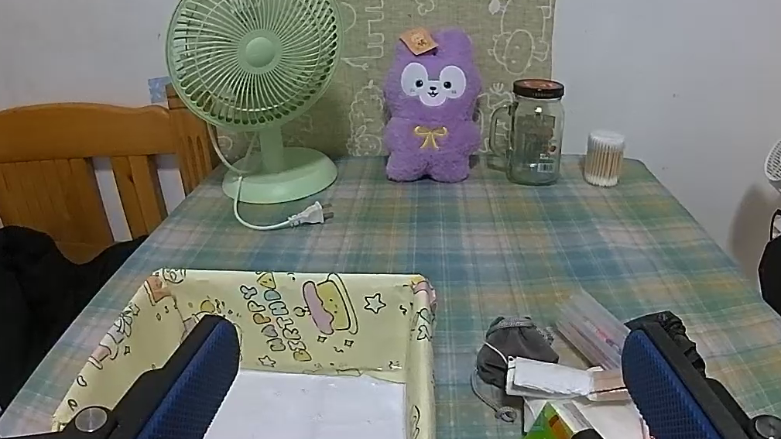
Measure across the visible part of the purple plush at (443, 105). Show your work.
Actual size ≈ 12.3 cm
Endpoints: (388, 105), (474, 105)
Size in pixels = 474 − 388 = 86 px
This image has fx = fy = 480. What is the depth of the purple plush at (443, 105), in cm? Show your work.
Depth = focal length × actual size ÷ size in pixels = 480 × 12.3 ÷ 86 = 68.7 cm
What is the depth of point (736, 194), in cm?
81.1
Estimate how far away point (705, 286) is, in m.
0.434
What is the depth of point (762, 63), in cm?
70.6
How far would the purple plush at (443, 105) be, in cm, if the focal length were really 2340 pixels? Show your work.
Depth = focal length × actual size ÷ size in pixels = 2340 × 12.3 ÷ 86 = 334.7 cm
